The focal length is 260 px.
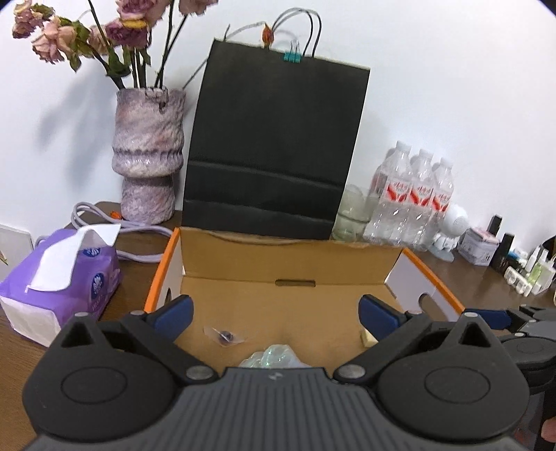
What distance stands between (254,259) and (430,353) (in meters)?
0.28

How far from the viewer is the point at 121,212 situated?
423mm

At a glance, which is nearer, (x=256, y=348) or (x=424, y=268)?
(x=256, y=348)

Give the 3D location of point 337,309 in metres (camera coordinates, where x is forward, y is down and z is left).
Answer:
(0.321, 0.100, -0.081)

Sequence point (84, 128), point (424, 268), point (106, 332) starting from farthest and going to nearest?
point (84, 128) → point (424, 268) → point (106, 332)

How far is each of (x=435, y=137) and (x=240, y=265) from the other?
1.648 ft

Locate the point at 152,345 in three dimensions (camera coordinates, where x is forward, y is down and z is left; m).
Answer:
(0.069, 0.035, 0.039)

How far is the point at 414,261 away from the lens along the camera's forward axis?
1.102 ft

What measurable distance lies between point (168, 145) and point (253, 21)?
0.937 feet

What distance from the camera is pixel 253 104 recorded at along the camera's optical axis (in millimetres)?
350

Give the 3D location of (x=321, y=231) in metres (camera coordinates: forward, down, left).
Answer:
(0.434, -0.004, -0.077)

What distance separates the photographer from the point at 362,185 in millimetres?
527

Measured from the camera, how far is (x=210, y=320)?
267mm

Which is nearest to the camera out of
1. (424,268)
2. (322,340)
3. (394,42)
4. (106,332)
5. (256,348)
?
(106,332)

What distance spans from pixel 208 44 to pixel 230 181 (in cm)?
28.0

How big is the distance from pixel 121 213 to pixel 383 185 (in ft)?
1.67

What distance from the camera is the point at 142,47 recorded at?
0.820 ft

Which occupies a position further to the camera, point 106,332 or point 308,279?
point 308,279

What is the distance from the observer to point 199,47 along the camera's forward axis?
380 mm

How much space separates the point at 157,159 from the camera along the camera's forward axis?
0.37 meters

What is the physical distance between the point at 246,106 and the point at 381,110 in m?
0.28

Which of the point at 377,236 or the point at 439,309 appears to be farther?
the point at 377,236

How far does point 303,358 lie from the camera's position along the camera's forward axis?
0.24m
